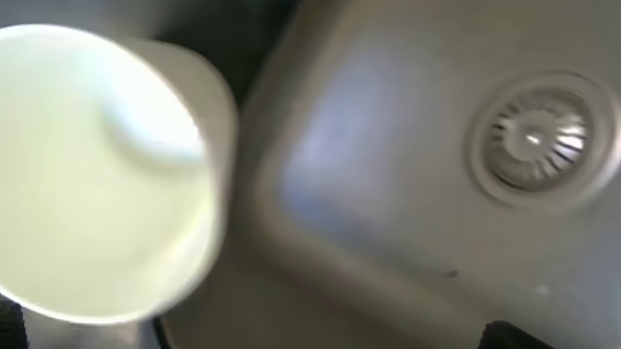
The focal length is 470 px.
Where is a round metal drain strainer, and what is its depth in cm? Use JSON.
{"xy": [551, 127], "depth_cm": 17.8}
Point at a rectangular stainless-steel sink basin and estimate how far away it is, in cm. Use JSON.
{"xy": [472, 190], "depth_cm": 18.8}
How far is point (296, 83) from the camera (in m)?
0.18
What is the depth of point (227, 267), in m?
0.21
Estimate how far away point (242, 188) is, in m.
0.20
